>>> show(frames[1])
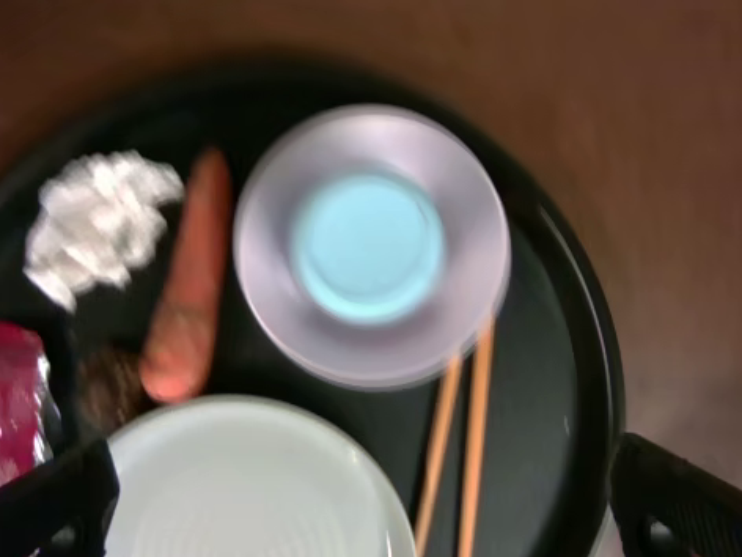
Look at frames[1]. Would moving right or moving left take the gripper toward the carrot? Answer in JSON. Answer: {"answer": "left"}
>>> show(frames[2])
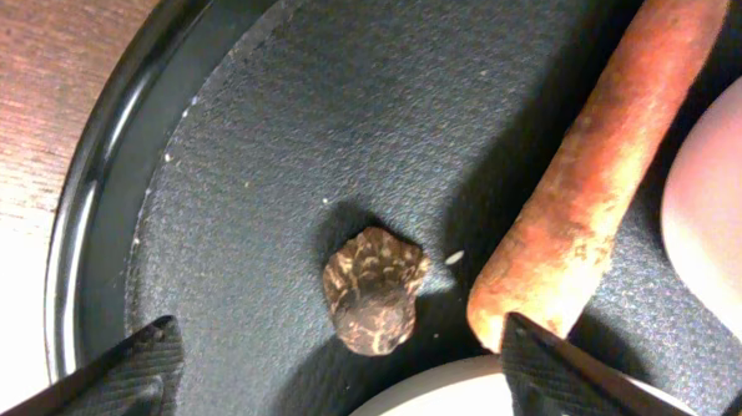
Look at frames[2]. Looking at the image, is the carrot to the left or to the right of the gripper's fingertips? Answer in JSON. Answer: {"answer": "right"}
